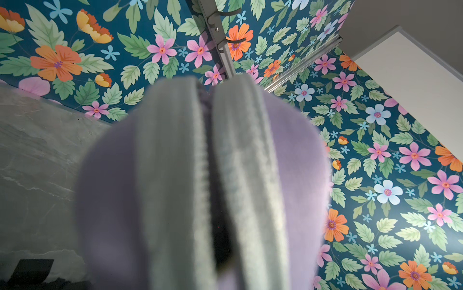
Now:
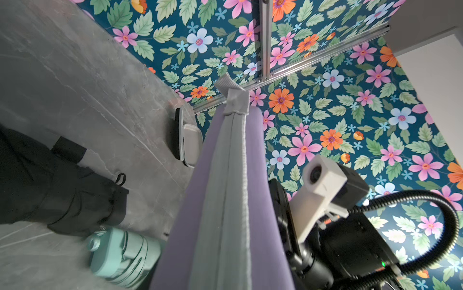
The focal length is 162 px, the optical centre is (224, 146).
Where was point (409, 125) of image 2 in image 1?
[386, 119]
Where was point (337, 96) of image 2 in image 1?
[313, 107]
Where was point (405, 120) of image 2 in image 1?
[380, 116]
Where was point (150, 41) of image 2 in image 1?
[122, 106]
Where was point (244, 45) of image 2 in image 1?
[213, 85]
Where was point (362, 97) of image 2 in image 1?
[336, 104]
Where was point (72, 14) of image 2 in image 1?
[35, 110]
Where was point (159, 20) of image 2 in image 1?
[126, 88]
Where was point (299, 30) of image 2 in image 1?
[261, 60]
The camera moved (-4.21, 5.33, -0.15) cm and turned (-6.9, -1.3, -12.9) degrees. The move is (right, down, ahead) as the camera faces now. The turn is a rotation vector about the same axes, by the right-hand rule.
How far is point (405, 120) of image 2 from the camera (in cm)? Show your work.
In image 1: (380, 116)
Lens distortion: small
With the camera's turn undone = (380, 116) rotated by (6.9, 1.3, 12.9) degrees = (395, 133)
Shift in y = 133 - 120 = 13 px
Pixels from centre = 133 - 146 = -13 px
Depth = (focal length · move down - pixels from centre · move ahead) / shift = (162 · 5.33 - (-13) · (-0.15)) / 13 = (863.46 - 1.95) / 13 = 861.51 / 13 = 66.3 cm
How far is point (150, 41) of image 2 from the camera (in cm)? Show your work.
In image 1: (122, 106)
Lens distortion: small, but non-square pixels can throw off triangulation
Depth ≈ 46.0 cm
